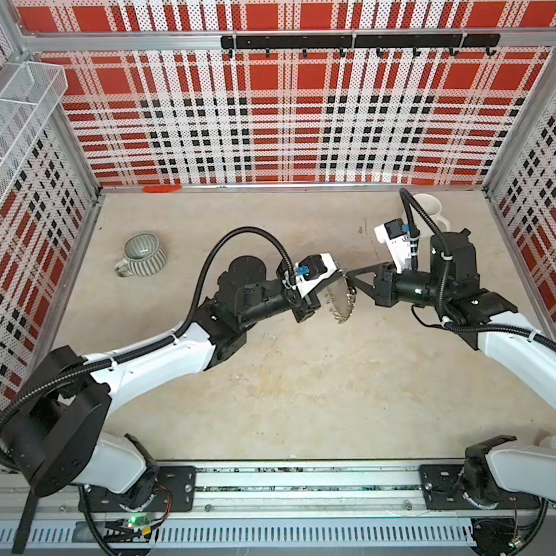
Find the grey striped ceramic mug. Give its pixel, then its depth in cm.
(144, 252), 109.0 cm
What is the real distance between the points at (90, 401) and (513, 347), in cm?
50.9
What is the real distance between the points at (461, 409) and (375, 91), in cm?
75.1
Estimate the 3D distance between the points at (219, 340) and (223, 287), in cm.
7.6
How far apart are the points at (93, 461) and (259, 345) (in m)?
0.449
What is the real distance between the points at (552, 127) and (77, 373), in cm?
112.3
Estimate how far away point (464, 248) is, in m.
0.630
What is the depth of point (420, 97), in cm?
106.7
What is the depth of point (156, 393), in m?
0.861
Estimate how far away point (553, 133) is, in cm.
101.2
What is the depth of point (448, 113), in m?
1.112
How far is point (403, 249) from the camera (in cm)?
72.9
